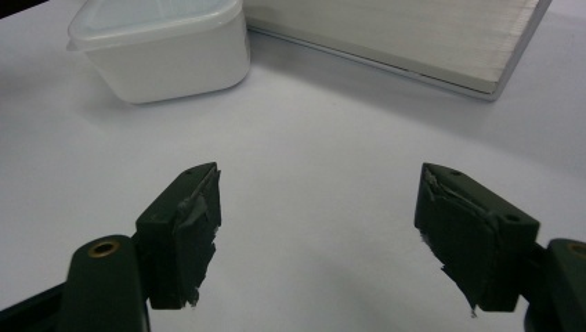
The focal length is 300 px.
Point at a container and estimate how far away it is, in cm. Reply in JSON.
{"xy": [161, 47], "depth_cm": 20.9}
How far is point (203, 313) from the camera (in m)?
0.145
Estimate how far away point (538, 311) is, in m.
0.063
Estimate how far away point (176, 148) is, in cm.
21.6
